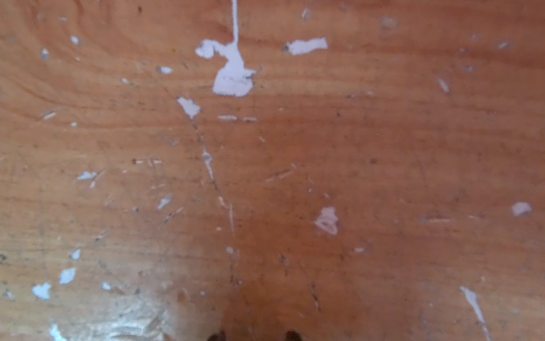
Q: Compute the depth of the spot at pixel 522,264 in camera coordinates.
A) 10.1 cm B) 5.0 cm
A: A) 10.1 cm
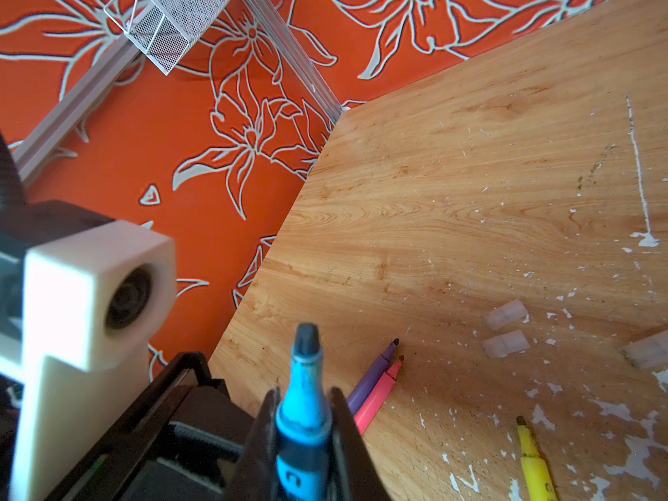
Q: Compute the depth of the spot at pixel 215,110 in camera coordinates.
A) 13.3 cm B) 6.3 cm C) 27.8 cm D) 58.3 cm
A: D) 58.3 cm
